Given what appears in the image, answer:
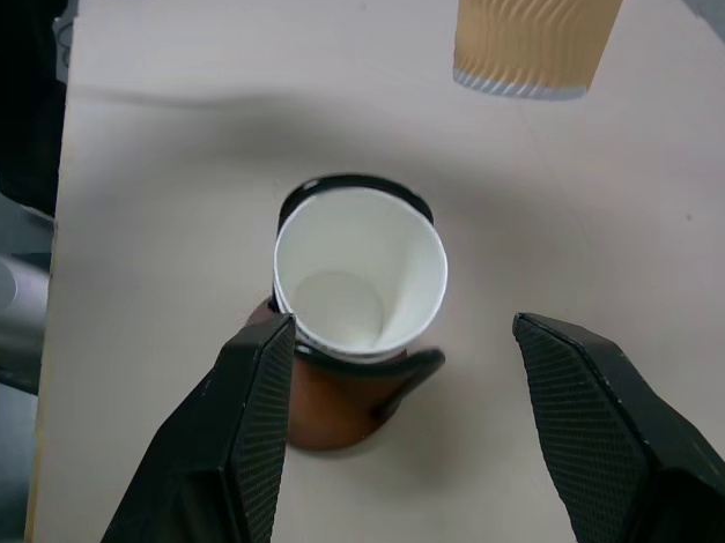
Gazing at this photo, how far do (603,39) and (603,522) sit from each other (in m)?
0.166

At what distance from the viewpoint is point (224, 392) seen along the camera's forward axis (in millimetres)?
68

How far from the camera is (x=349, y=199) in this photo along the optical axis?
0.650 ft

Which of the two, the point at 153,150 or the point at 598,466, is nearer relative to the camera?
the point at 598,466

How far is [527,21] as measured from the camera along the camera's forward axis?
159mm

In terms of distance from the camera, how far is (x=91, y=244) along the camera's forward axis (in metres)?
0.285

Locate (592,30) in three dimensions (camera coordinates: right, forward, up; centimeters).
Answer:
(8.1, 16.0, 8.5)

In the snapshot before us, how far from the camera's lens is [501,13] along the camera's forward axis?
0.162 metres

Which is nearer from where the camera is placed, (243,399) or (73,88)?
(243,399)

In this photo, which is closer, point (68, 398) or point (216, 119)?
point (68, 398)

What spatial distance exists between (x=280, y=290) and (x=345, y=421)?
10.0 cm

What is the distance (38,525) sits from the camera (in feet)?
0.699

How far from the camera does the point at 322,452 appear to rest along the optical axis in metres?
0.248

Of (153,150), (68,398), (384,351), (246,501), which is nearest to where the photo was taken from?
(246,501)

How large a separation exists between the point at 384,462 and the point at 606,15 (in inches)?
8.94

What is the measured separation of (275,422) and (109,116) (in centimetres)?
34.1

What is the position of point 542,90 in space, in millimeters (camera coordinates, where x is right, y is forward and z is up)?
(68, 173, 68)

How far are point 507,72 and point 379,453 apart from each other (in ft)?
0.652

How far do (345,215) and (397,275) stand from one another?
0.045 meters

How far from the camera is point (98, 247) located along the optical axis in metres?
0.285

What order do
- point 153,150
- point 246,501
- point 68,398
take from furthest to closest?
point 153,150 > point 68,398 > point 246,501

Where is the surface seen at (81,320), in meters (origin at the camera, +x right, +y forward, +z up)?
(-0.163, 0.261, -0.029)

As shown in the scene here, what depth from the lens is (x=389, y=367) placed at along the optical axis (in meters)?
0.181
